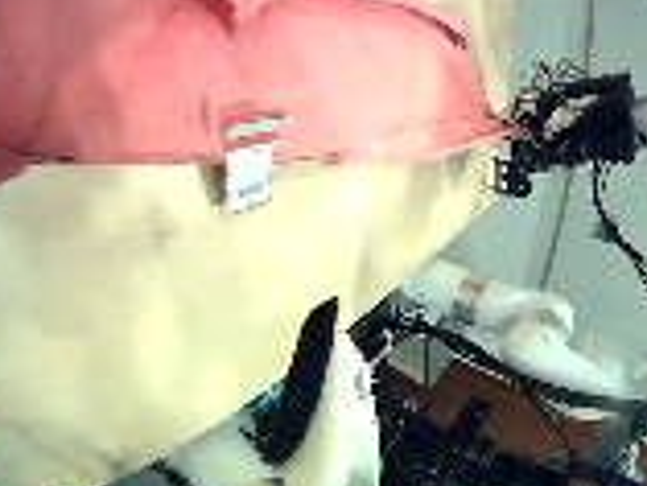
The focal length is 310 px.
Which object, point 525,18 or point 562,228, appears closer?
point 525,18

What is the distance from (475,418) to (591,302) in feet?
3.91

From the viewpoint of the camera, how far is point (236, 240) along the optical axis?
0.939 feet

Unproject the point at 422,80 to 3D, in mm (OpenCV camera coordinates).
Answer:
(123, -208, 352)

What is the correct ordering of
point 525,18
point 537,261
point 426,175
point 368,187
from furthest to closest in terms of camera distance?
point 537,261, point 525,18, point 426,175, point 368,187

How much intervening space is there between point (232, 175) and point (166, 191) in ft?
0.18

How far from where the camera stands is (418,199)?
47.3 cm

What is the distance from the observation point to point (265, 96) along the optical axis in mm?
226

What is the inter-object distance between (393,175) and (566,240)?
3.631 ft

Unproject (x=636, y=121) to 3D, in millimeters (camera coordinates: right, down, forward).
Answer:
(398, -132, 247)

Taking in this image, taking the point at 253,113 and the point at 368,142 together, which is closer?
the point at 253,113

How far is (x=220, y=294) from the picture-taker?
0.29 metres

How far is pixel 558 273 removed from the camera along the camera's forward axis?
3.765 feet

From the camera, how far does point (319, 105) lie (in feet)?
0.86

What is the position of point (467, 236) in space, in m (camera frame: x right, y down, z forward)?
(0.689, -0.006, 1.425)

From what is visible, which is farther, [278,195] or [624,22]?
[624,22]

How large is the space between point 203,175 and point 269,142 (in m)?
0.06

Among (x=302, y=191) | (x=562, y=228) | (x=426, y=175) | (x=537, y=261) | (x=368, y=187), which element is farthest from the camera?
(x=537, y=261)

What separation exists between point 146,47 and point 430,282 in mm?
537

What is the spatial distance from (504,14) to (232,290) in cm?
71.1

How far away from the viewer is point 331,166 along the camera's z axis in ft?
1.06

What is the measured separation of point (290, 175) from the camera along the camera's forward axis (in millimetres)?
297

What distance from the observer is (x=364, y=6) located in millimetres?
244
